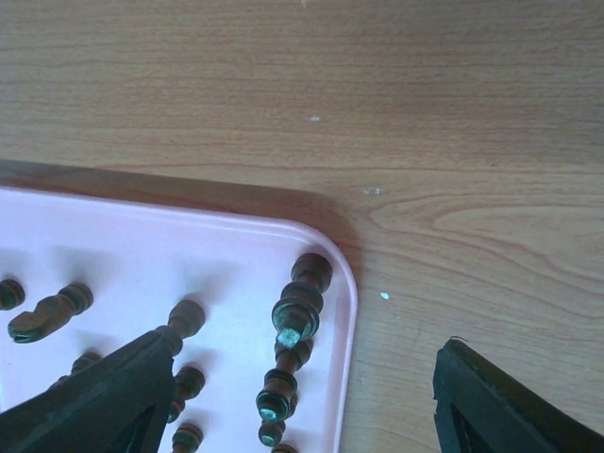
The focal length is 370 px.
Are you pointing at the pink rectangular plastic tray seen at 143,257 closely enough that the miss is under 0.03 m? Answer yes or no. No.
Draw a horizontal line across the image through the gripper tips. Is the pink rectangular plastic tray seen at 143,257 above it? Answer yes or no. Yes.
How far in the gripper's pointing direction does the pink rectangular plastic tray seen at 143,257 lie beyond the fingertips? Roughly 0.085 m.
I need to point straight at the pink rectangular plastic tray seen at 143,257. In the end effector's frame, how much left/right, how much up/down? Left by 0.081 m and down by 0.021 m.
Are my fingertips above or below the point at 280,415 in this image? Above.
